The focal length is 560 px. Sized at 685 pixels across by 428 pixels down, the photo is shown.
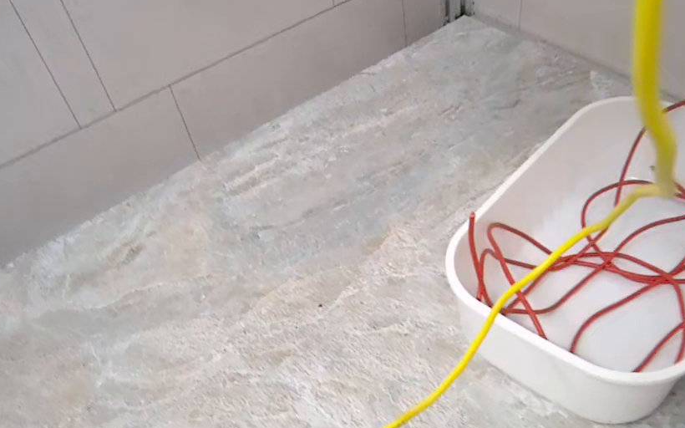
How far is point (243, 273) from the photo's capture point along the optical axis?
0.48 m

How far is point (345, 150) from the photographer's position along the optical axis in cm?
58.3

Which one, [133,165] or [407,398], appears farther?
[133,165]

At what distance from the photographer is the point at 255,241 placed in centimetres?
50.5

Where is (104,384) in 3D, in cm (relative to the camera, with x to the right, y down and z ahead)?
(-17.6, 12.0, 41.5)

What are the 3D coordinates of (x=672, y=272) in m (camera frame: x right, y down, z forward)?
(0.236, 0.040, 0.387)

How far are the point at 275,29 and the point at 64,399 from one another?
0.43 meters

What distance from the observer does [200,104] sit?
0.67 metres

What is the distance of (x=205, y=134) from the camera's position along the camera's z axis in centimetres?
68.2

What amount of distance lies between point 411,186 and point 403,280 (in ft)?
0.36

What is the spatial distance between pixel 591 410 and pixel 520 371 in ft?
0.16

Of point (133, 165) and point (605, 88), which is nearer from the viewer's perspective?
point (605, 88)

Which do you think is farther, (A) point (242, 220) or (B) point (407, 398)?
(A) point (242, 220)

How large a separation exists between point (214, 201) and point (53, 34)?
7.49 inches

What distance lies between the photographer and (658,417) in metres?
0.32

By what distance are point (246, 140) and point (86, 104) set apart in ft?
0.49

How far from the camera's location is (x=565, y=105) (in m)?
0.58

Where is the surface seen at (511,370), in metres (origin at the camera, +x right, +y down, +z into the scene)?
(0.110, 0.096, 0.348)

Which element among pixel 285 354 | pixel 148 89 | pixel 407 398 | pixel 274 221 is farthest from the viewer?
pixel 148 89

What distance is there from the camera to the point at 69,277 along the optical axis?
51.0 cm

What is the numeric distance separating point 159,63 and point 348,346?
36.7 cm

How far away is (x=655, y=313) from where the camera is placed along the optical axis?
1.221 feet

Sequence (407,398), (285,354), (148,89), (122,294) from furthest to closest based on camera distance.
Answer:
(148,89)
(122,294)
(285,354)
(407,398)
